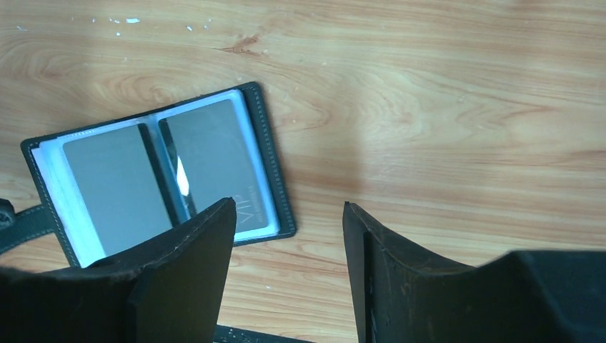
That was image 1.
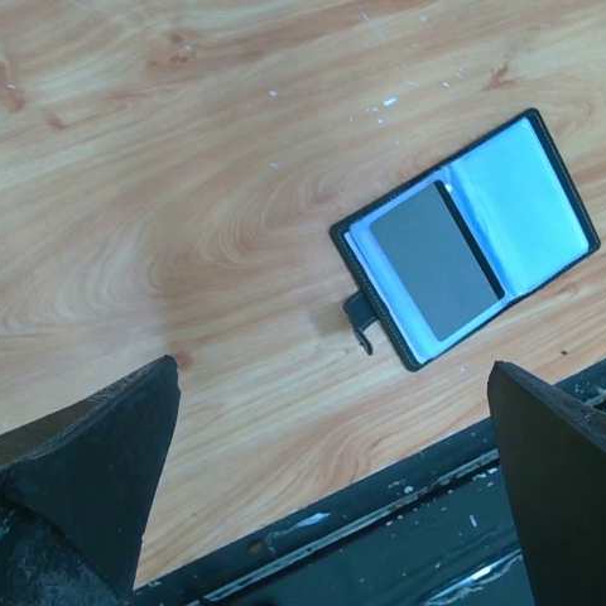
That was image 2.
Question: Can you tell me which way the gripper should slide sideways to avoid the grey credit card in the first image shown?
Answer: right

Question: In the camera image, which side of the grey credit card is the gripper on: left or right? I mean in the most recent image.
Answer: left

